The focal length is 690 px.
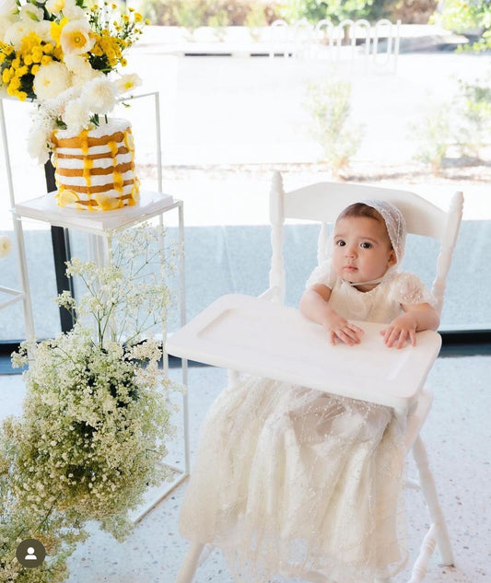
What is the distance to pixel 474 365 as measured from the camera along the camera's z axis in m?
2.68

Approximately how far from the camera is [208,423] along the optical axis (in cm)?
145

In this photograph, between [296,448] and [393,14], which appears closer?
[296,448]

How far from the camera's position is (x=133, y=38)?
87.6 inches

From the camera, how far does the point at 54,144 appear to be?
159 cm

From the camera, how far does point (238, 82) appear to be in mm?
2355

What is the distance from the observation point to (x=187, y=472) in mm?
2064

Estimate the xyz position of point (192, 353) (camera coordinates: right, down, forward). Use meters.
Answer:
(-0.10, 0.12, 1.32)

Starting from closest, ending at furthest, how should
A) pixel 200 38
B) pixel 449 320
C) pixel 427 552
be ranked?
pixel 427 552
pixel 200 38
pixel 449 320

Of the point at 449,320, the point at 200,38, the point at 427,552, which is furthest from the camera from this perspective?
the point at 449,320

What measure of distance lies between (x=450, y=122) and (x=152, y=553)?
178cm

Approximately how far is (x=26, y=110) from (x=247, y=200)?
33.7 inches

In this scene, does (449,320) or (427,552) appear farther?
(449,320)

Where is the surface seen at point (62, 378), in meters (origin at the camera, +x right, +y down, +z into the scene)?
(-0.40, 0.19, 1.53)

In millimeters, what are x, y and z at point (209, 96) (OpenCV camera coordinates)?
(-123, -670, 2383)

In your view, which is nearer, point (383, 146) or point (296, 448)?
point (296, 448)

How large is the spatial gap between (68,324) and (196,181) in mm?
709

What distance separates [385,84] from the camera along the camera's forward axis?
7.89 feet

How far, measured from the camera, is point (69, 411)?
1498 millimetres

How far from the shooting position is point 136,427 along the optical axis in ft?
5.05

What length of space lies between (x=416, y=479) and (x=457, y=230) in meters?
0.82

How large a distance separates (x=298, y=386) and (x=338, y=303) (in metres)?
0.22

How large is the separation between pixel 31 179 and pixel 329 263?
130 centimetres
